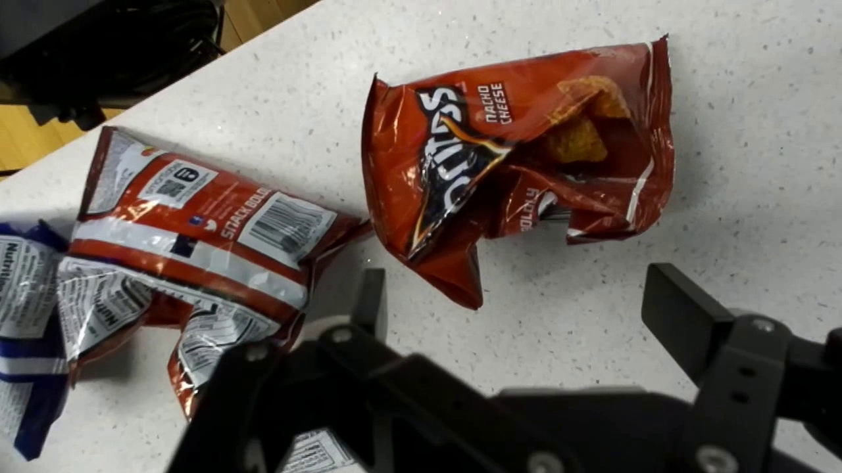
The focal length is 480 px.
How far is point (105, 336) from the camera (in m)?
0.244
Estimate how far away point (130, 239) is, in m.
0.229
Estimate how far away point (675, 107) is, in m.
0.242
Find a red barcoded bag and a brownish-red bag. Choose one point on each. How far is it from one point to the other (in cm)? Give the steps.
Red barcoded bag: pixel (200, 253), depth ~ 22.7 cm
Brownish-red bag: pixel (516, 143), depth ~ 19.1 cm
Offset in the image plane ~ 14.9 cm
Depth offset = 22.7 - 19.1 = 3.6 cm
Total distance = sqrt(offset in the image plane**2 + depth offset**2) = sqrt(14.9**2 + 3.6**2) = 15.3 cm
